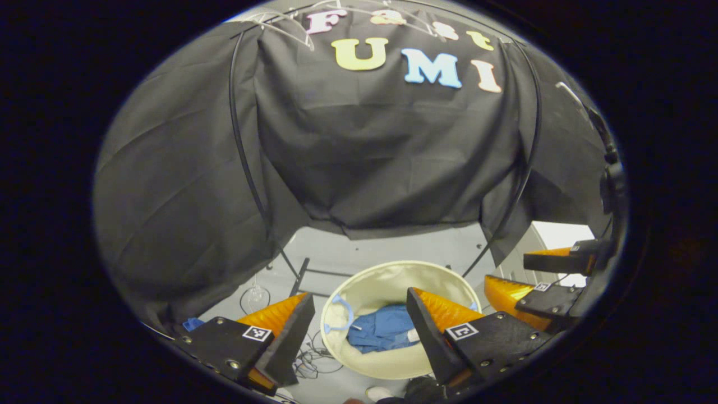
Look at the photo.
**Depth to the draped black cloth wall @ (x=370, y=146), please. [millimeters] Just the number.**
905

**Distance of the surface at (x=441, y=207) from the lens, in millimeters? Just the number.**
1110

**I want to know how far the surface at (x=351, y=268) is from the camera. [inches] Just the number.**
42.2

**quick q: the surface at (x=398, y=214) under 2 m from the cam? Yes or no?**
yes

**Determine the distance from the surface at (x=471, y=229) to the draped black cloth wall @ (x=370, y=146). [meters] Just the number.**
1.004

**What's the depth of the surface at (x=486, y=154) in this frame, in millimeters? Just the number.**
857

